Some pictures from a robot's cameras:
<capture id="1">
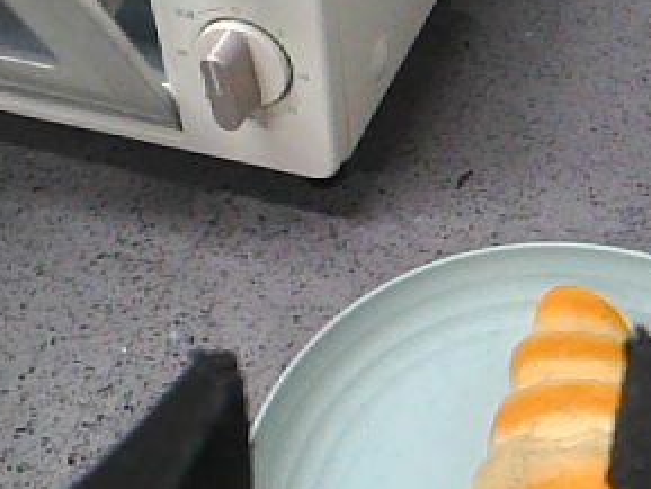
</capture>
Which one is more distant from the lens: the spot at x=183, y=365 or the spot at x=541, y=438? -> The spot at x=183, y=365 is further away.
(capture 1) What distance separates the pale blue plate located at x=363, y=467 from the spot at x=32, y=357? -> approx 12.7 cm
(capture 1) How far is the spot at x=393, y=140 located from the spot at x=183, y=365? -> That's roughly 13.7 cm.
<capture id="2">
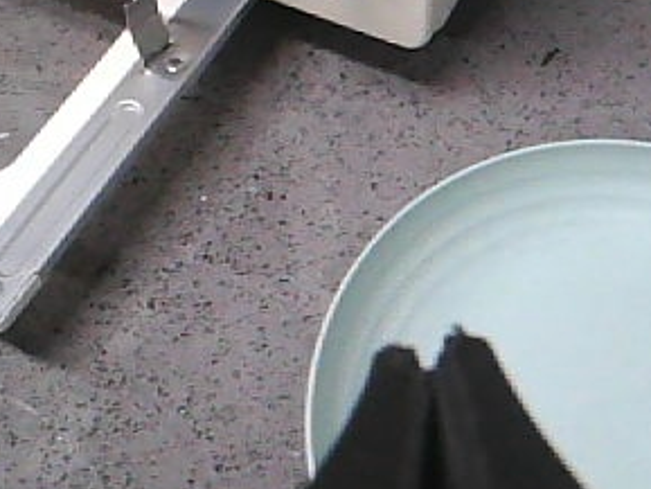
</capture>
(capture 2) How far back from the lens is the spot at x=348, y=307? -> It's 34.6 cm away.
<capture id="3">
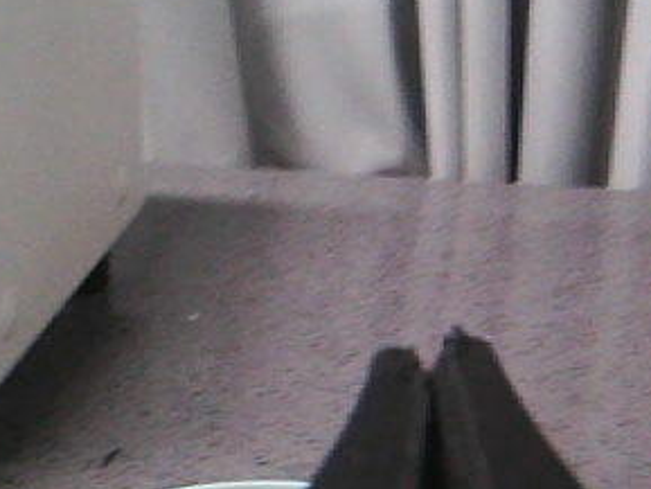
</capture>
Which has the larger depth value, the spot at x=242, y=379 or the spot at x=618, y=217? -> the spot at x=618, y=217
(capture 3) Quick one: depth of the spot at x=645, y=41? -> 63.0 cm or so.
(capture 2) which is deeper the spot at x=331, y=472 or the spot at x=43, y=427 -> The spot at x=43, y=427 sits farther back.
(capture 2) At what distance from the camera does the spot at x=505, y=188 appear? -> The camera is 37.4 cm from the spot at x=505, y=188.
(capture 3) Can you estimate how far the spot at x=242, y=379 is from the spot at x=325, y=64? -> About 28.5 cm, straight-line.
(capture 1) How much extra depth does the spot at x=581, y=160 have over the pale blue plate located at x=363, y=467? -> My estimate is 9.6 cm.
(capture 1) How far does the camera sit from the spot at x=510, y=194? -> The camera is 44.2 cm from the spot at x=510, y=194.
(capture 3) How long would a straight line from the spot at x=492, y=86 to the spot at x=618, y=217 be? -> About 11.1 cm.
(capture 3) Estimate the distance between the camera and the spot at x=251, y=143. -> Roughly 71.0 cm.
